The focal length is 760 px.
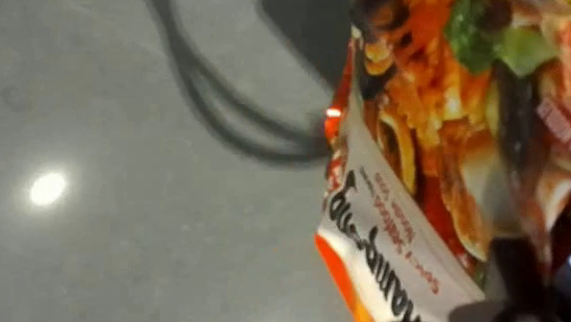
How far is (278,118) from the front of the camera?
0.322 meters

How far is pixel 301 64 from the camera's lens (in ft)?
1.015

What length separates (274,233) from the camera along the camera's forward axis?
346 millimetres

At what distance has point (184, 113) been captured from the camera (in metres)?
0.332

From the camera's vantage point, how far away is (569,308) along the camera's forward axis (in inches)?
5.08

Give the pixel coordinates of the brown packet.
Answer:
(456, 119)

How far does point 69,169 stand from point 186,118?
0.065 meters

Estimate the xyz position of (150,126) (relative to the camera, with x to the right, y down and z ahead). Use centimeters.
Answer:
(-5.6, -1.4, 33.9)

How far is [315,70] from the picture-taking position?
1.012 ft

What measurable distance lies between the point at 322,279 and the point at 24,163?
0.471ft

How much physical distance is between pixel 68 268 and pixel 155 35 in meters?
0.131

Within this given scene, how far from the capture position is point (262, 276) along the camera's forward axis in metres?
0.358

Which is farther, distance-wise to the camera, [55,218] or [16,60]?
[55,218]

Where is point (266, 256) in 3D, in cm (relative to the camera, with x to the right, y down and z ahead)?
(-0.8, 4.4, 35.2)

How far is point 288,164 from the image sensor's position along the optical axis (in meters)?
0.330

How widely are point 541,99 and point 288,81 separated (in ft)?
0.580

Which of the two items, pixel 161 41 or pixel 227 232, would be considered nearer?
pixel 161 41

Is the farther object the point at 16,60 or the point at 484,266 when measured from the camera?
the point at 16,60
